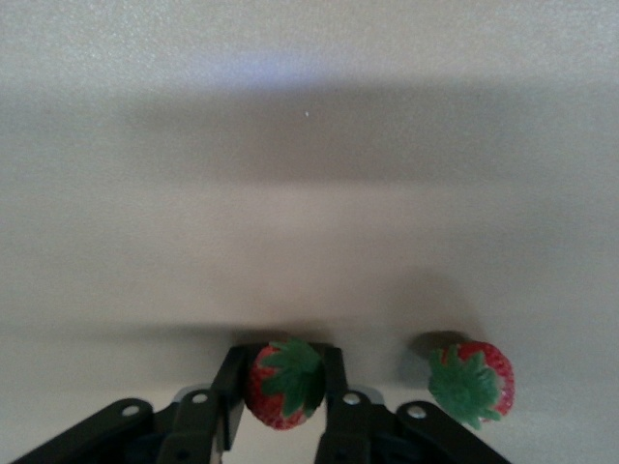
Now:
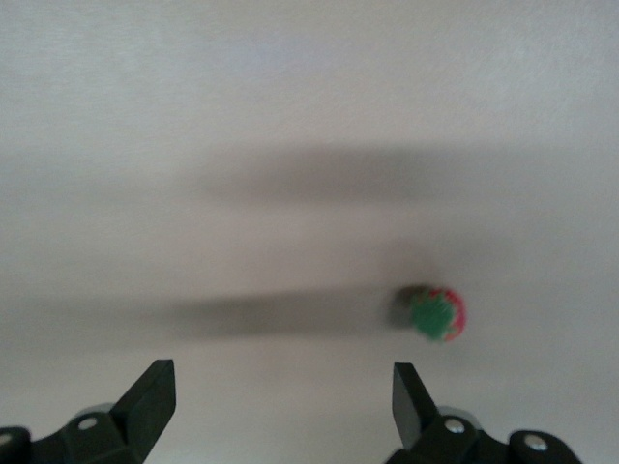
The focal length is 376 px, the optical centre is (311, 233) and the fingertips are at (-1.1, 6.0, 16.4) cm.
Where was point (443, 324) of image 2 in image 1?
[480, 406]
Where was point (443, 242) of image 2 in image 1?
[487, 275]
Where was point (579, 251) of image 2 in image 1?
out of view
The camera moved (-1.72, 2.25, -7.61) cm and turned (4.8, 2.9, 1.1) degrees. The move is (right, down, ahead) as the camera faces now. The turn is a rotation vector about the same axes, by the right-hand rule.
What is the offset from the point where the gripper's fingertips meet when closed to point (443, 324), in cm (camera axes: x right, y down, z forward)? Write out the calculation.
In image 1: (480, 406)
Lens distortion: small
With the camera's turn undone = (480, 406) rotated by (-4.8, -2.9, -1.1) degrees = (468, 438)
Parallax in y = 438 − 324 = 114 px
Pixels from centre = 438 − 233 = 205 px
Depth = (focal length × move down − pixels from centre × move ahead) / parallax = (376 × 2.25 − 205 × (-7.61)) / 114 = (846 − (-1560.05)) / 114 = 2406.05 / 114 = 21.1 cm
Right of the camera = (x − centre x) × depth / focal length = (443 − 311) × 21.1 / 376 = 7.4 cm
Down from the camera = (y − centre y) × depth / focal length = (324 − 233) × 21.1 / 376 = 5.1 cm
Offset = (right, down, depth) − fingertips = (7.4, 5.1, 21.1) − (-1.1, 6.0, 16.4) = (8.5, -0.9, 4.7) cm
Would closing now pinch that exact spot? no
